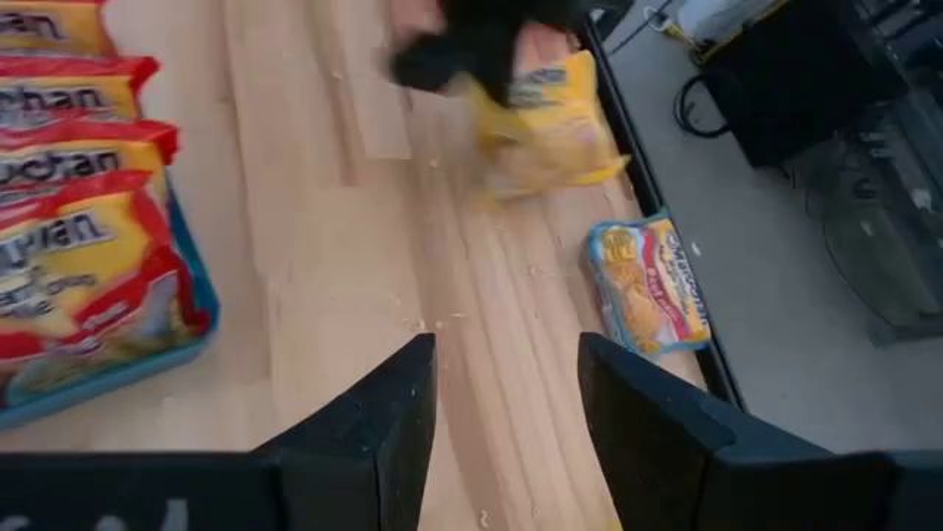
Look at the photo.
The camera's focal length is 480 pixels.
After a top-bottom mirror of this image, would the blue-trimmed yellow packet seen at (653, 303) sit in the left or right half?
right
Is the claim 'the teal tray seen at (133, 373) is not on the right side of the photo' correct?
yes
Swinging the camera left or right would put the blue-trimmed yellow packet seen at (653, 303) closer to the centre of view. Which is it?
right
